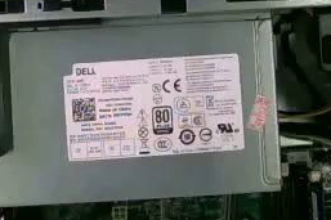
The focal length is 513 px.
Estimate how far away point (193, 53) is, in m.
0.23
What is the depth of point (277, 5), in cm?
21.8
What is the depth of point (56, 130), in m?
0.22
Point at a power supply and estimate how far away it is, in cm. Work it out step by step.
Location: (130, 107)
Edge pixels: (12, 117), (271, 102)
Apparent span = √((271 − 12)² + (117 − 102)²) = 259 px
Real span ≈ 11.4 cm
Depth = focal length × real span / apparent span = 513 × 11.4 / 259 = 22.6 cm
